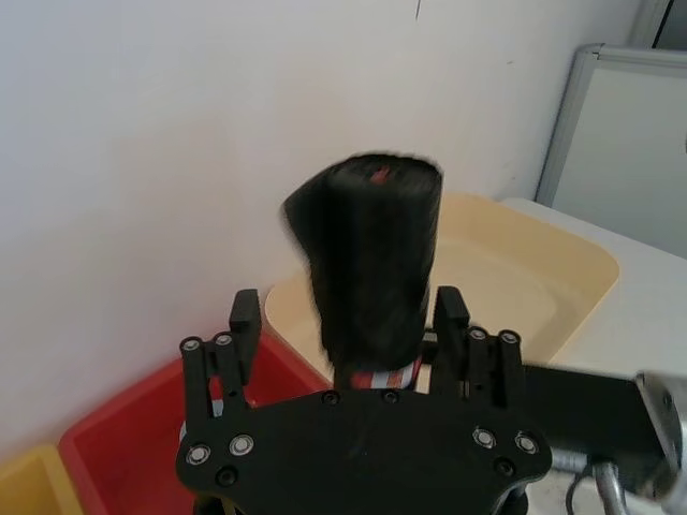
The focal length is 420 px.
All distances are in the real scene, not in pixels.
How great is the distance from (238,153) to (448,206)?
35.9 centimetres

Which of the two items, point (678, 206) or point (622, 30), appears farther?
point (622, 30)

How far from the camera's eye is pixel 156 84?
0.289 m

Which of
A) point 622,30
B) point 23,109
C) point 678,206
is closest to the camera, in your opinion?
point 23,109

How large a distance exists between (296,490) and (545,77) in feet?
2.733

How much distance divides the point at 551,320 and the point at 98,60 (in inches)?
20.88

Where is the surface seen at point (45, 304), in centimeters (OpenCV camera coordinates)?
(-20.8, 3.1, 29.4)

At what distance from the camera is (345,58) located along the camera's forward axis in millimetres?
399

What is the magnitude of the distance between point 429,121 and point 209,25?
31.3 centimetres

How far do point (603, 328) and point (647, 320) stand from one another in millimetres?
78

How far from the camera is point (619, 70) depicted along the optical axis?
772mm

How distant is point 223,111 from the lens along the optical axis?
1.093 feet

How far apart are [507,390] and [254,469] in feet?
0.265

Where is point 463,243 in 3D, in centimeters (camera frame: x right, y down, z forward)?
(18.3, -2.5, 63.9)

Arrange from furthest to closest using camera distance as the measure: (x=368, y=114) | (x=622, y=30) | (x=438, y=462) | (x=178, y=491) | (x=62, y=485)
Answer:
(x=622, y=30)
(x=368, y=114)
(x=178, y=491)
(x=62, y=485)
(x=438, y=462)

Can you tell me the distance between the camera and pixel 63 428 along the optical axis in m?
0.340

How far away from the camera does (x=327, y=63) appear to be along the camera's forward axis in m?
0.387

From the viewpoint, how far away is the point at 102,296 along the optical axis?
1.055 ft

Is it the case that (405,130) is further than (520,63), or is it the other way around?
(520,63)

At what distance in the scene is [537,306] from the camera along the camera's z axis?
54.5 centimetres

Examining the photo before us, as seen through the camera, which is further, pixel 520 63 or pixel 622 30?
pixel 622 30

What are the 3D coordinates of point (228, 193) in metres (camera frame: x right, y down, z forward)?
(-0.099, -0.057, 0.365)

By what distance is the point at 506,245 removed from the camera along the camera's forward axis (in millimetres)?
600
